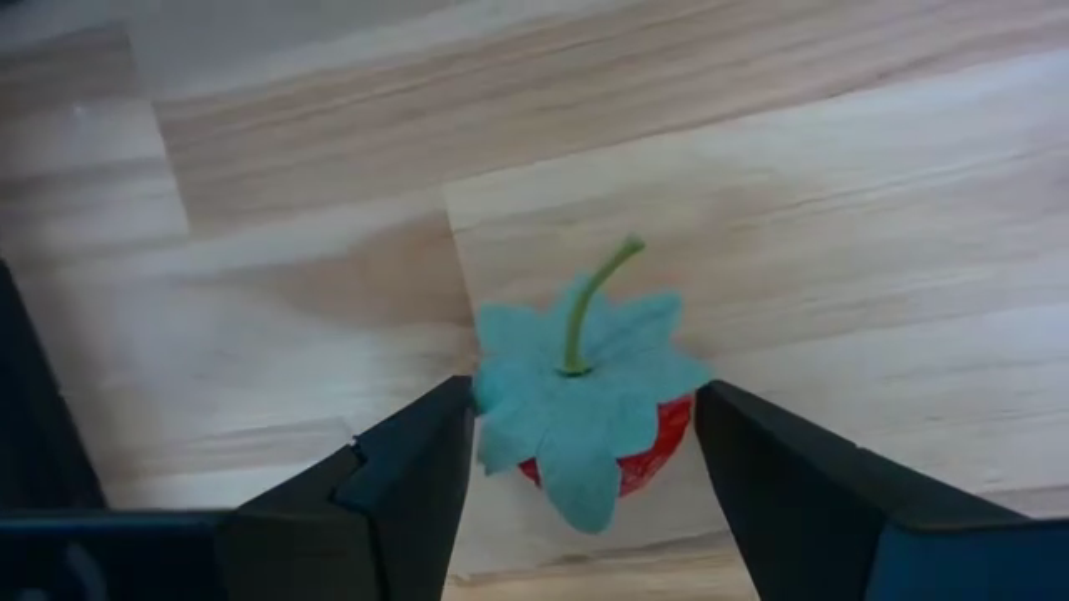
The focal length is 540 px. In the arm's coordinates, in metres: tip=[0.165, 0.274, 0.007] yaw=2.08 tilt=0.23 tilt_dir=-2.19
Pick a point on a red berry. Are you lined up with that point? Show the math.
Red berry: pixel (655, 454)
Where the gripper would land: (589, 399)
Offset right in the image ~ 0.013 m
Offset up in the image ~ -0.010 m
Image right, in the arm's axes = (cos(yaw), sin(yaw)) = (cos(2.08), sin(2.08)) = (-0.487, 0.873)
Image up, in the arm's axes = (-sin(yaw), cos(yaw)) = (-0.873, -0.487)
Move = offset right * image right + offset up * image up = 0.013 * (-0.487, 0.873) + (-0.010) * (-0.873, -0.487) = (0.002, 0.016) m
New position = tip + move = (0.165, 0.274) + (0.002, 0.016) = (0.167, 0.290) m
Distance to move = sqrt(0.002**2 + 0.016**2) = 0.016 m
Lined up (within 0.02 m)? 0.016 < 0.02, so yes
